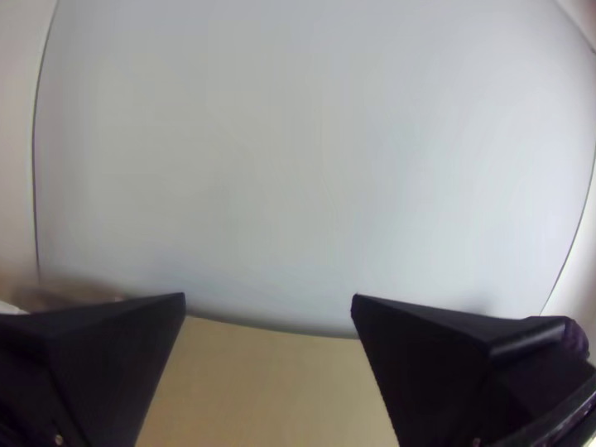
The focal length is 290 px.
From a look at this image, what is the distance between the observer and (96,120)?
47.5 cm

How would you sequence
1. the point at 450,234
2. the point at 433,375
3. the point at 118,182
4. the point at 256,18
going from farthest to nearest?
the point at 450,234, the point at 118,182, the point at 256,18, the point at 433,375

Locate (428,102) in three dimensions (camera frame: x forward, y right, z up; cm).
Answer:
(54.5, 29.4, 26.5)

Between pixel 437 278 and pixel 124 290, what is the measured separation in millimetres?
824

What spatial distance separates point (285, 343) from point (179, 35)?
661 millimetres

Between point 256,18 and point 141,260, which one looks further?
point 141,260

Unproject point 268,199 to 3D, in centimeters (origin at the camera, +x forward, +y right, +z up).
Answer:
(57.9, -5.9, 5.0)

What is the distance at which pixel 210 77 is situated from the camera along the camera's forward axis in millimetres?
483

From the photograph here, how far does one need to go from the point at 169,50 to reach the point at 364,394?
757 millimetres

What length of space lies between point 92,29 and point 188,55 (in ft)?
0.875

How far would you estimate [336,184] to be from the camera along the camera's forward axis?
58.4cm

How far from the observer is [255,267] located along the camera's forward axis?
629 mm

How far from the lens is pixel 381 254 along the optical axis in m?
0.655

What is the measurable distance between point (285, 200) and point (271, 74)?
25.6 cm

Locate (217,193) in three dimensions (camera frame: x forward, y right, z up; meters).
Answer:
(0.563, -0.163, 0.062)

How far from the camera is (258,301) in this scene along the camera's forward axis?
0.661 meters

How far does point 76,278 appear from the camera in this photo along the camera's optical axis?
590 mm

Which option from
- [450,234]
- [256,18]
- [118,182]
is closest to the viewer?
[256,18]

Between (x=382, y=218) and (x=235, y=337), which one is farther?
(x=382, y=218)

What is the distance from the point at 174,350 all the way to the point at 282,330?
319mm

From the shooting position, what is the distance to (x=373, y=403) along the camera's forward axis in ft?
1.396

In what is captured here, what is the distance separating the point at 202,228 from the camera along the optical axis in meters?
0.584

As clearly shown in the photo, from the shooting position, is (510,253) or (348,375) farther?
(510,253)
